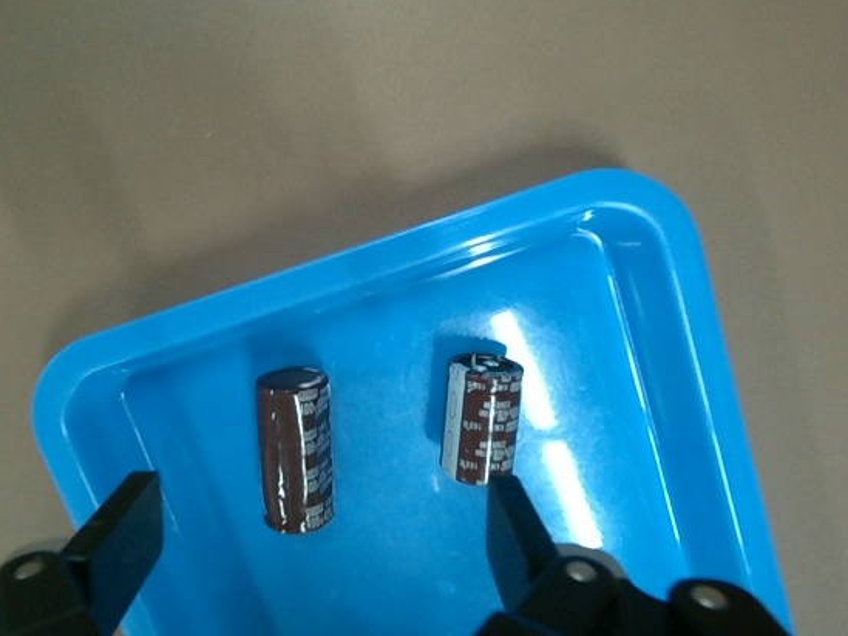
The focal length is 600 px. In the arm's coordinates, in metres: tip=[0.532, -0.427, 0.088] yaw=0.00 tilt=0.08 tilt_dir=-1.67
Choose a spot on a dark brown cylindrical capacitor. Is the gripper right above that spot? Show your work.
Dark brown cylindrical capacitor: at (292, 394)
Where the gripper would land: (339, 393)
Error right in the image ~ -0.016 m
Error up in the image ~ 0.010 m
Image right, in the arm's axes = (cos(yaw), sin(yaw)) = (cos(0.00), sin(0.00)) = (1.000, 0.000)
Image up, in the arm's axes = (-sin(yaw), cos(yaw)) = (0.000, 1.000)
Move = error right * image right + error up * image up = -0.016 * (1.000, 0.000) + 0.010 * (0.000, 1.000) = (-0.016, 0.010) m
Goal = tip + move = (0.532, -0.427) + (-0.016, 0.010) = (0.516, -0.417) m
Distance to move = sqrt((-0.016)**2 + 0.010**2) = 0.019 m
Lined up (within 0.02 m)? 0.019 < 0.02, so yes
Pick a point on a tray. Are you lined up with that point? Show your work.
Tray: at (575, 277)
Where the gripper would land: (339, 393)
Error right in the image ~ 0.098 m
Error up in the image ~ 0.049 m
Image right, in the arm's axes = (cos(yaw), sin(yaw)) = (cos(0.00), sin(0.00)) = (1.000, 0.000)
Image up, in the arm's axes = (-sin(yaw), cos(yaw)) = (0.000, 1.000)
Move = error right * image right + error up * image up = 0.098 * (1.000, 0.000) + 0.049 * (0.000, 1.000) = (0.098, 0.049) m
Goal = tip + move = (0.532, -0.427) + (0.098, 0.049) = (0.630, -0.378) m
Distance to move = sqrt(0.098**2 + 0.049**2) = 0.110 m
Lined up (within 0.02 m)? 0.110 >= 0.02, so no
